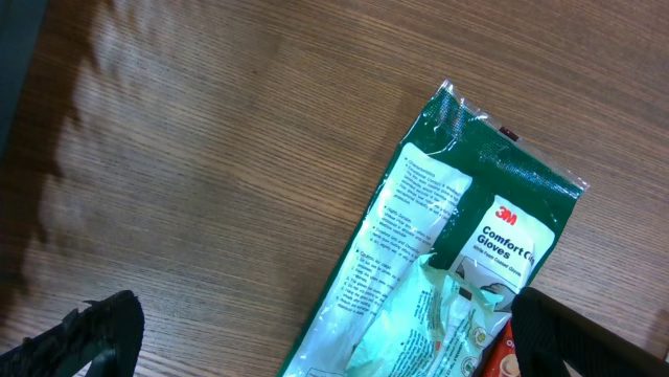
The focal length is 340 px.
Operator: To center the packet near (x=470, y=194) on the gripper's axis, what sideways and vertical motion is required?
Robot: Right: 9.2cm and down: 3.1cm
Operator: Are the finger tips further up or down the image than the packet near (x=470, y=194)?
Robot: Down
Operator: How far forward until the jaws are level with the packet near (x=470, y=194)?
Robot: 13.3cm
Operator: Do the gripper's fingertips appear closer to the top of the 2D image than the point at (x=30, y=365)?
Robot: Yes
